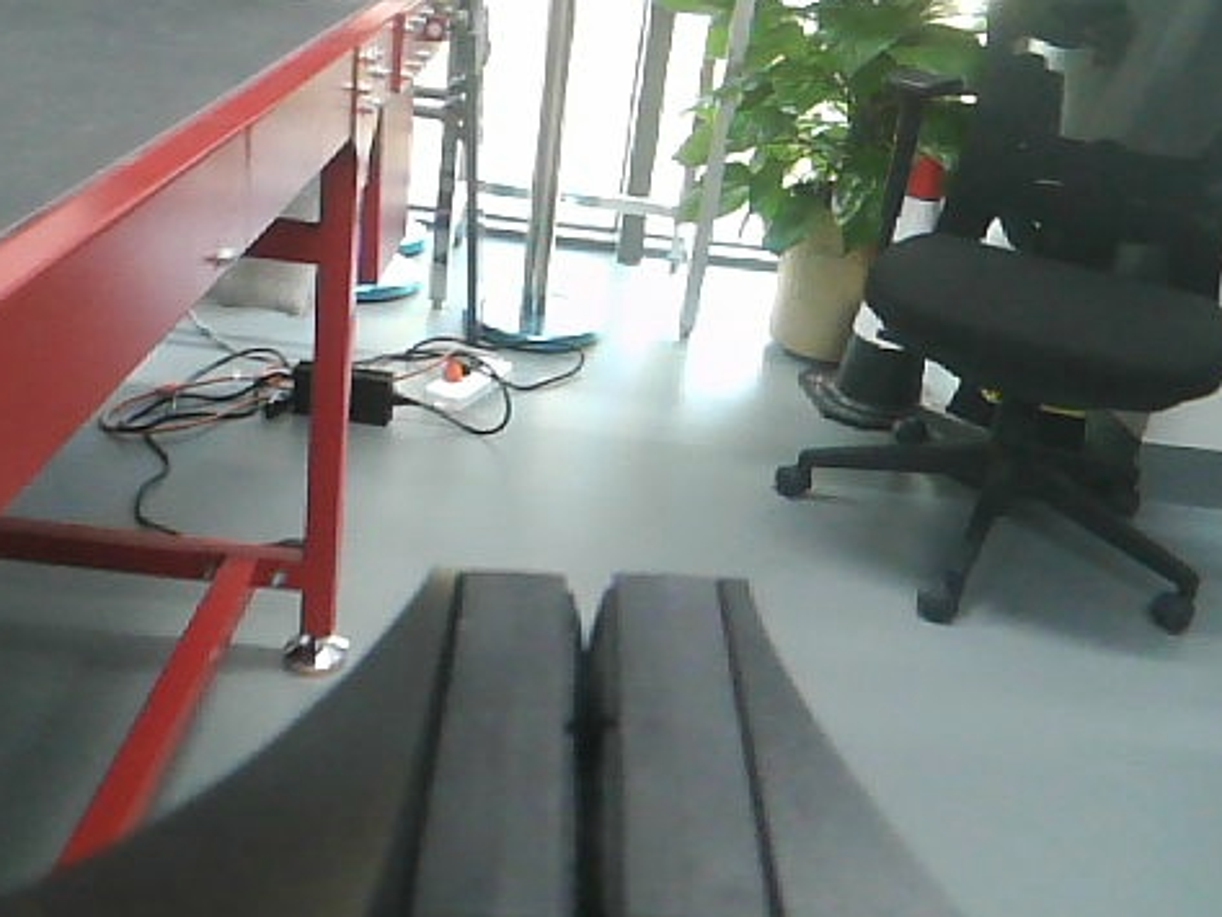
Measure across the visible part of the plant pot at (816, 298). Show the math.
Real span ≈ 29.3 cm
Opposite edges: (806, 358), (830, 226)
Span in the image = √((830 - 806)² + (358 - 226)²) = 134 px
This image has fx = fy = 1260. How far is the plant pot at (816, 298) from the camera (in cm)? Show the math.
Distance = focal length · real span / span in the image = 1260 · 29.3 / 134 = 275.5 cm
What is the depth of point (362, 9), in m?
1.447
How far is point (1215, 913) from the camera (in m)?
1.337
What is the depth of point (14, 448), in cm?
55.0
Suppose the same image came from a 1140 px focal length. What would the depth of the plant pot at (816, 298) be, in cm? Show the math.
Distance = focal length · real span / span in the image = 1140 · 29.3 / 134 = 249.3 cm
